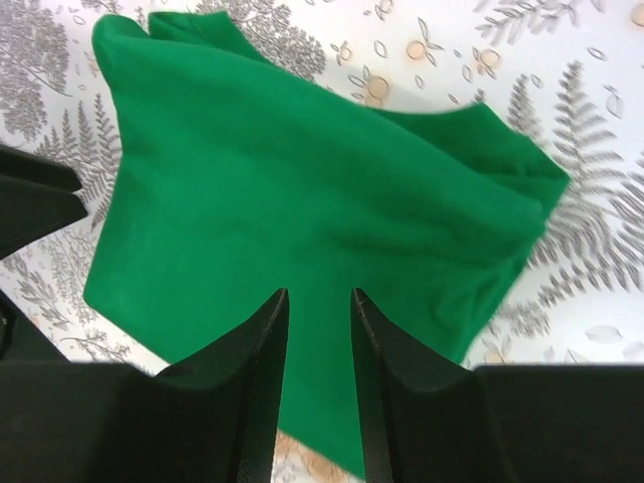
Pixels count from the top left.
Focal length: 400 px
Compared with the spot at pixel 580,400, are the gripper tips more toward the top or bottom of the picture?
top
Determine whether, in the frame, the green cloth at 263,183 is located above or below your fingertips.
above
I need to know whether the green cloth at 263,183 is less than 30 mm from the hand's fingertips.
no
